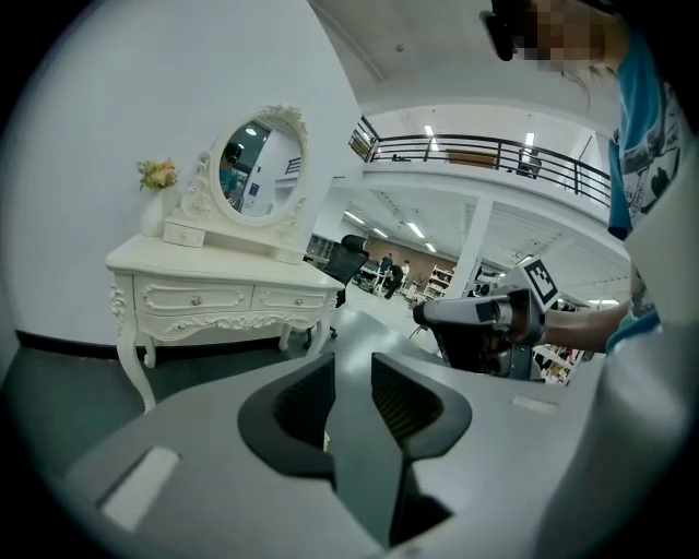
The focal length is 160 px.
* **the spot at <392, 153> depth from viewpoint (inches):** 122.5
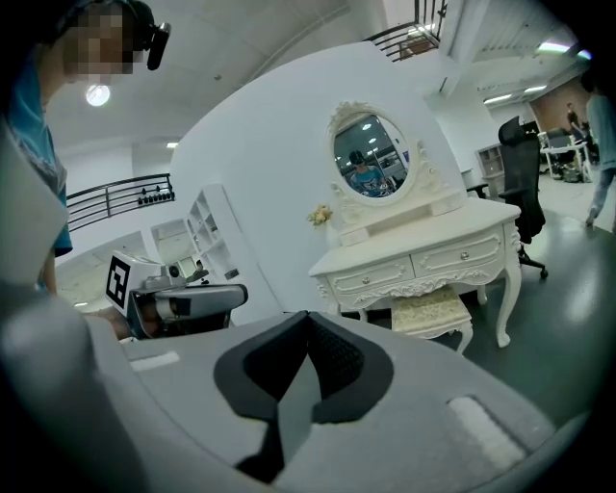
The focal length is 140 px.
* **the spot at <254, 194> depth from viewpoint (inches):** 52.0
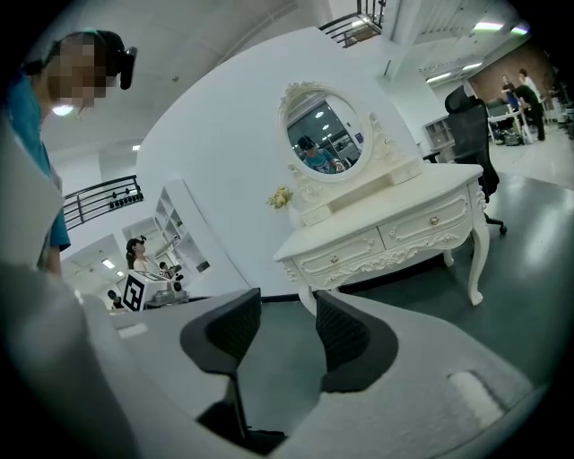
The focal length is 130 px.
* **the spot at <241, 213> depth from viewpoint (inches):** 46.9
